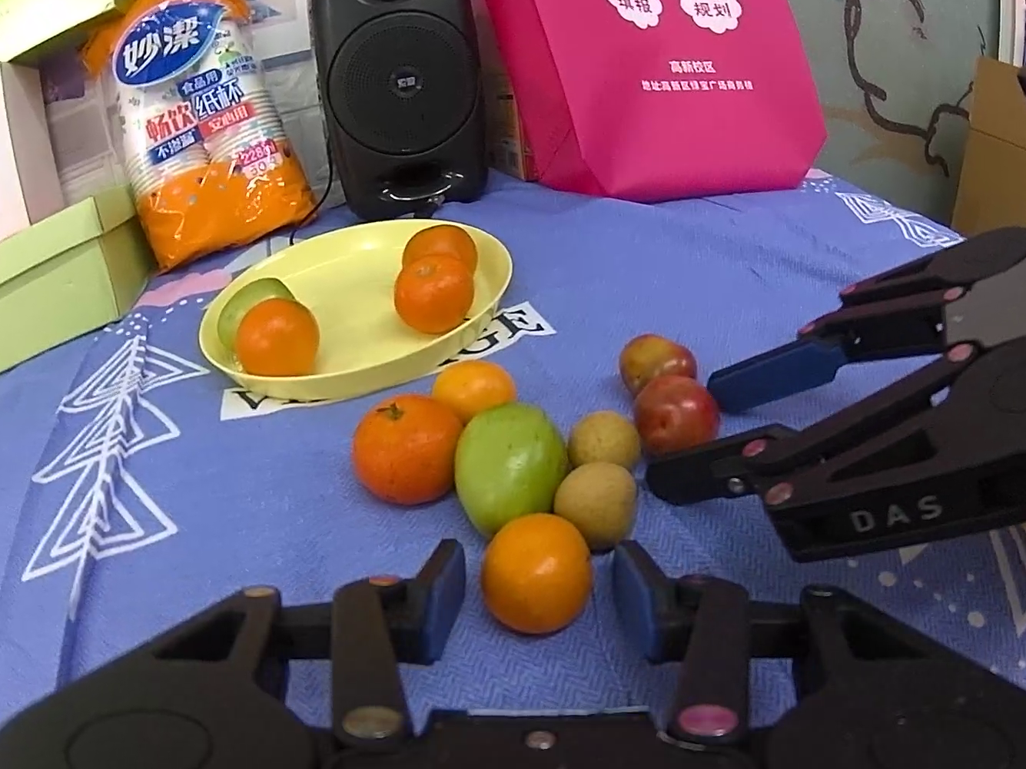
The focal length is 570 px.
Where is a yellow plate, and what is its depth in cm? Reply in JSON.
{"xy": [356, 369], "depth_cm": 24.3}
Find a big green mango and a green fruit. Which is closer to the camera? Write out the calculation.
Big green mango: pixel (508, 465), depth ≈ 17.2 cm
Green fruit: pixel (252, 296), depth ≈ 26.6 cm
Depths: 17.2 < 26.6
Closer: big green mango
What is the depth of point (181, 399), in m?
0.250
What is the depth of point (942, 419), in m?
0.103
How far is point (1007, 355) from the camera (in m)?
0.104
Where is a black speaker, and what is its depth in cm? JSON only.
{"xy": [397, 69], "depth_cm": 36.7}
